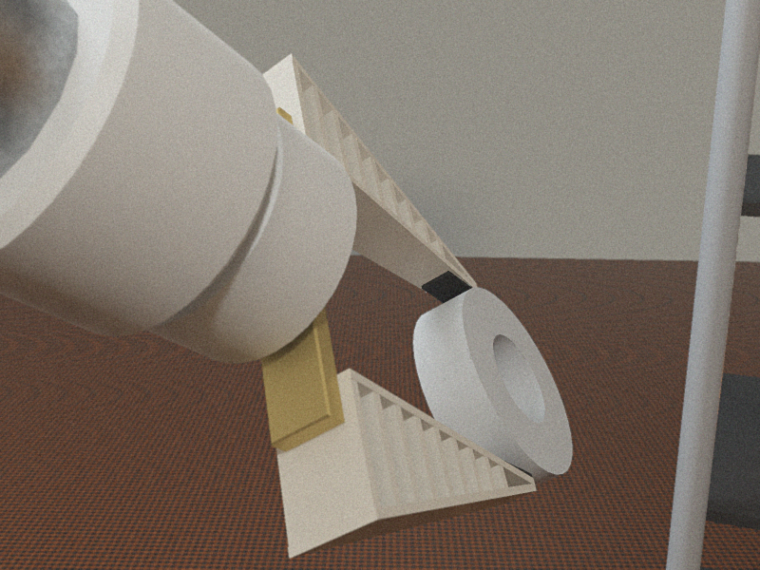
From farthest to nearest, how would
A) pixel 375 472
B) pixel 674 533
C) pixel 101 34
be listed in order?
pixel 674 533
pixel 375 472
pixel 101 34

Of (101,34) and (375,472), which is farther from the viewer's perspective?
(375,472)

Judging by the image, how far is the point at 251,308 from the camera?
0.20 m

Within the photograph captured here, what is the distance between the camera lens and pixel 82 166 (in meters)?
0.15

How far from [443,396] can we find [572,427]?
6.943 feet

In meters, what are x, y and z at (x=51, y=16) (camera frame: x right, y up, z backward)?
(-0.057, 0.046, -0.159)

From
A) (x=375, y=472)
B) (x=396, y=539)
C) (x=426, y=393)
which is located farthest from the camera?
(x=396, y=539)

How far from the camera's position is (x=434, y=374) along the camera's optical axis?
0.932 ft

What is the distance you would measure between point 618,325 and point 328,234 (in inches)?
121.70

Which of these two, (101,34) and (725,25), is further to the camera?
(725,25)

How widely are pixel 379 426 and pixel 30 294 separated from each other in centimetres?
8.1

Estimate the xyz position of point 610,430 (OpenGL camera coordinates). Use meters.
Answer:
(0.577, -0.365, -2.300)

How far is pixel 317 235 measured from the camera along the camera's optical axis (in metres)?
0.20

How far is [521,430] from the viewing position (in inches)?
11.16

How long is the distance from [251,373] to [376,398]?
248.3 cm

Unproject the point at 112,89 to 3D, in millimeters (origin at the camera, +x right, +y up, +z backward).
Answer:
(-44, 32, -153)

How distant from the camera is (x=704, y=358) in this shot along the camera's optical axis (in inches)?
22.89

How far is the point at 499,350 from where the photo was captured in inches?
12.56

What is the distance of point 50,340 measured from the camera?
2923 mm

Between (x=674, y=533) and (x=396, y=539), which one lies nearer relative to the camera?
(x=674, y=533)

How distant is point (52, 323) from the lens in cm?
309.9

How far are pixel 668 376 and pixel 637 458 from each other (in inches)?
23.76

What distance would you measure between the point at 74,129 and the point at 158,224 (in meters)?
0.02
